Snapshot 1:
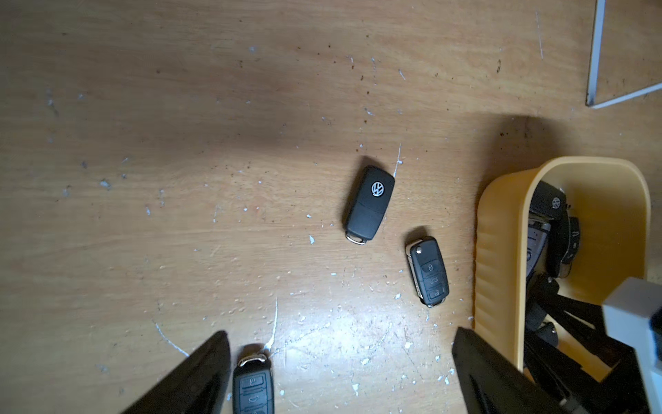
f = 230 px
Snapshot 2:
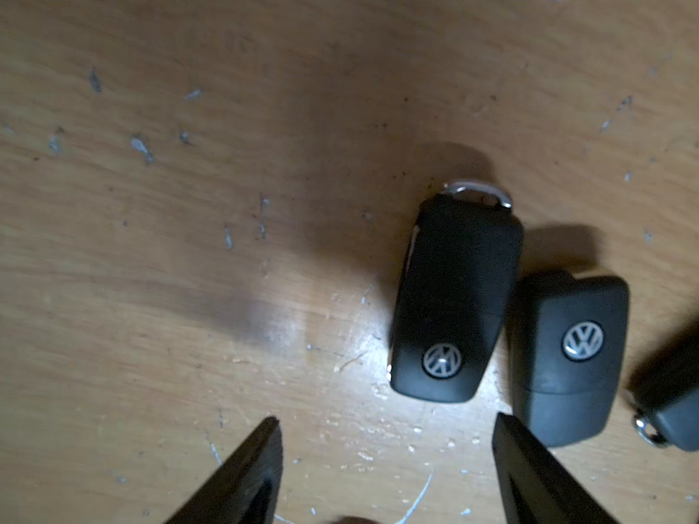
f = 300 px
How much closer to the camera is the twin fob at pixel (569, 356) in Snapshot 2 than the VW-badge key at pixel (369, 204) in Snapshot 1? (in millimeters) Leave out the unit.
117

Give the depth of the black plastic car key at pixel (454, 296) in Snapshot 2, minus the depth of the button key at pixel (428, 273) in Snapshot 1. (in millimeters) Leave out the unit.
-145

